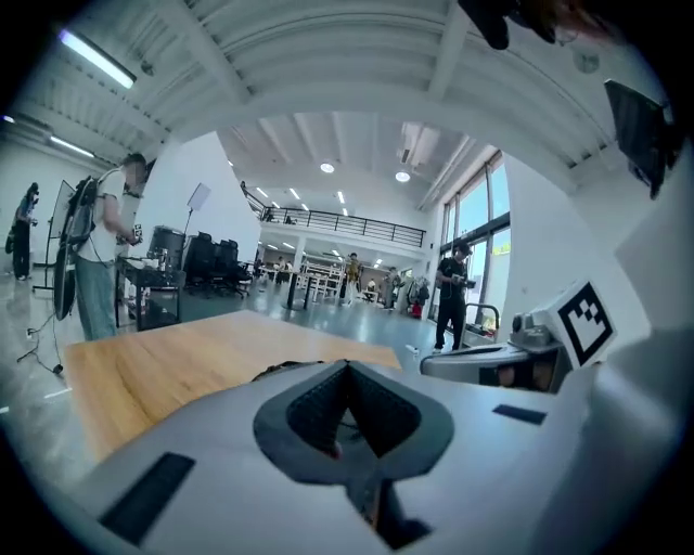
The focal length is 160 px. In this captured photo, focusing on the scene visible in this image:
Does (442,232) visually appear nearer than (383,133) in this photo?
No

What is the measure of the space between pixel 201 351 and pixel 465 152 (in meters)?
5.90

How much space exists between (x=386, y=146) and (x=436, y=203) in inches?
111.68

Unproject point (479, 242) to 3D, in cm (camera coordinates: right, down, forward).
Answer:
(333.2, -91.9, 335.4)

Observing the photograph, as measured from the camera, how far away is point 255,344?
649 millimetres

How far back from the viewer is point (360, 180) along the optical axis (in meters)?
6.25

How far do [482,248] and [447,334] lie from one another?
7.518 ft

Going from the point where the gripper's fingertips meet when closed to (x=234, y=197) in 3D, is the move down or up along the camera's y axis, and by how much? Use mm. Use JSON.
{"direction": "up", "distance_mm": 2327}

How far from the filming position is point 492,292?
2715mm

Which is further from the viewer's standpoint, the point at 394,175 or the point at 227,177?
the point at 394,175

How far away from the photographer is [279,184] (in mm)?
6355

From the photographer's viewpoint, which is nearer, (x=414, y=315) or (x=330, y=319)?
(x=330, y=319)

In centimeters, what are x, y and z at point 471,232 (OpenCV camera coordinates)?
(327.1, -122.0, 357.8)

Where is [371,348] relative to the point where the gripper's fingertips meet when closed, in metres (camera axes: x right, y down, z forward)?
(0.141, 0.351, 0.793)

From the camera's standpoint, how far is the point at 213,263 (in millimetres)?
2910

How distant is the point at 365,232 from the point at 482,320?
5.12m

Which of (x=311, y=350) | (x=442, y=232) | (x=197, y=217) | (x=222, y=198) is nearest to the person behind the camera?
(x=311, y=350)

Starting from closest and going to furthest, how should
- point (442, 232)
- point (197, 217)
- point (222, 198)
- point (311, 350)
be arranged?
point (311, 350) → point (197, 217) → point (222, 198) → point (442, 232)

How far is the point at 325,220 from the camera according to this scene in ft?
21.97

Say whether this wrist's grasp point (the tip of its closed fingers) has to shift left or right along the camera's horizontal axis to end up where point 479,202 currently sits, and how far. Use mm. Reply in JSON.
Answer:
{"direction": "right", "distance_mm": 3578}

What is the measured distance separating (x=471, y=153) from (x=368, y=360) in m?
5.44

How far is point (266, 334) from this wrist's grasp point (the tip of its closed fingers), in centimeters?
82.9

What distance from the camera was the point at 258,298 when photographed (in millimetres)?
3504

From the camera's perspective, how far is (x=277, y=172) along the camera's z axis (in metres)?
6.26

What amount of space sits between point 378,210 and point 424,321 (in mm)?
4670

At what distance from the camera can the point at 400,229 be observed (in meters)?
6.48

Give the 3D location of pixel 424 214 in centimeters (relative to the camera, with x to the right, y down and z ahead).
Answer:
(336.6, -278.7, 633.4)
